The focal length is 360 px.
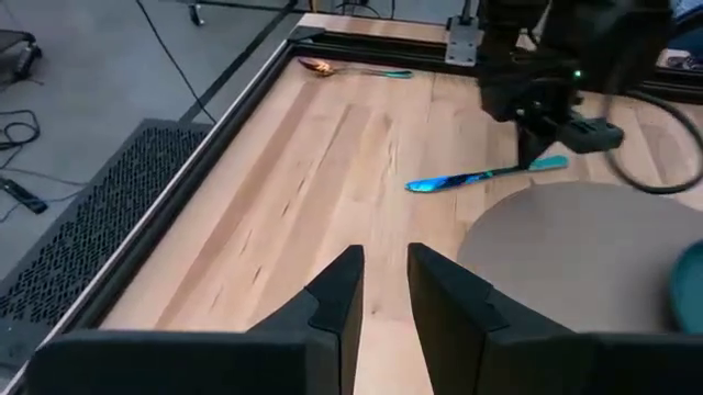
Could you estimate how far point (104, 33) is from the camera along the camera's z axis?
2544mm

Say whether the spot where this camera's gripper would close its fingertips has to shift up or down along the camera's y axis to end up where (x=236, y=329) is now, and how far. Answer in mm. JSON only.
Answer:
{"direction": "down", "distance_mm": 106}

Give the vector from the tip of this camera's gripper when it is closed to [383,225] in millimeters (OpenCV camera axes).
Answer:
(24, 10, 311)

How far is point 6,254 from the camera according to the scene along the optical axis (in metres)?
1.362

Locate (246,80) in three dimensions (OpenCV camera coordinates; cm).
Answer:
(-64.4, -71.9, 211.4)

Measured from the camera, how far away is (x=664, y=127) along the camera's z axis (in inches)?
20.86

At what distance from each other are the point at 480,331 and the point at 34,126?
2.526m

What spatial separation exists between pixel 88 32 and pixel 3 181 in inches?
61.01

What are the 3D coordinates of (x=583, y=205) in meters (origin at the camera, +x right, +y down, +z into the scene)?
(0.283, 0.006, 0.436)

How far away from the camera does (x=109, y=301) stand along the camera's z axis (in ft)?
1.167

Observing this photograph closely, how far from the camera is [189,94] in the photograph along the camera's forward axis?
2040mm

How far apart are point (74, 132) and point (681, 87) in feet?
7.780

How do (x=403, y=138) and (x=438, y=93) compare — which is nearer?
(x=403, y=138)

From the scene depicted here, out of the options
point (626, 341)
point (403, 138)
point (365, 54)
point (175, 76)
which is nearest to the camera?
point (626, 341)

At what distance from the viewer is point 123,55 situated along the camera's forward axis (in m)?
2.347

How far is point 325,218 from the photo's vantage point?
429 mm

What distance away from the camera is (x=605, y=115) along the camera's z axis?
0.548m

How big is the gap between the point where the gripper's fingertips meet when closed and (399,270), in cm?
28.1

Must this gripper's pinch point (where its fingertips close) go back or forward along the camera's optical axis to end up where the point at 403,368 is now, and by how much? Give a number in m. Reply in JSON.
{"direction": "forward", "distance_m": 0.210}

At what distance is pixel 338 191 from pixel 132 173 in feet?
1.903

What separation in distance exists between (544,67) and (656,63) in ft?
0.326

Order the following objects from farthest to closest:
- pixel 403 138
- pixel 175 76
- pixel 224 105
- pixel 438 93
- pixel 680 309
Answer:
pixel 175 76
pixel 224 105
pixel 438 93
pixel 403 138
pixel 680 309

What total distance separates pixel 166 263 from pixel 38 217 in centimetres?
154.1

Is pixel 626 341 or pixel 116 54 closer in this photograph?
pixel 626 341

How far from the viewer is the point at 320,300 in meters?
0.069

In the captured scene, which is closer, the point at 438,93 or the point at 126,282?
the point at 126,282

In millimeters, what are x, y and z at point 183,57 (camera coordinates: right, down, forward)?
(-1121, -943, 2318)
